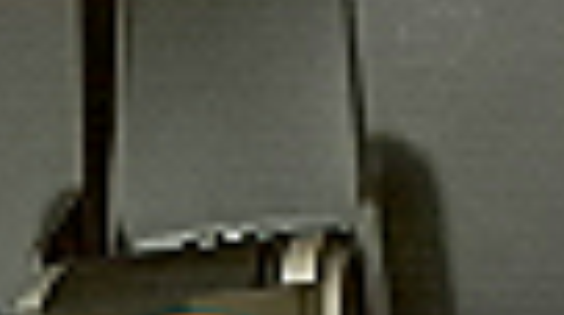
Please identify which of the spot at <327, 236> and the spot at <377, 37> is nearest the camera. the spot at <327, 236>
What's the depth to the spot at <402, 45>? roughly 0.434 m
Let me know the depth of the spot at <252, 120>. roughly 0.497 m
Measure the spot at <377, 37> to the spot at <452, 161>, straight line. roughly 0.087 m
